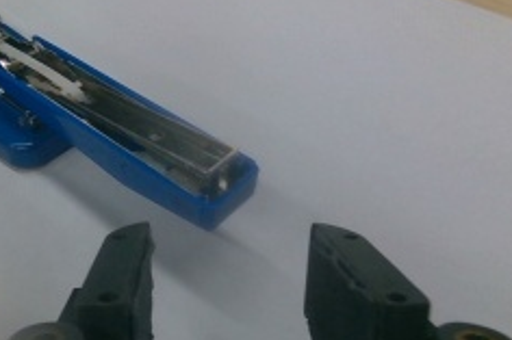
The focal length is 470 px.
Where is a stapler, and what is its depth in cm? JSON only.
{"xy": [87, 111], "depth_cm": 15.8}
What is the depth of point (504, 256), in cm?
16.4
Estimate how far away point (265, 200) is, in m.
0.179
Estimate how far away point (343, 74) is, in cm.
22.8
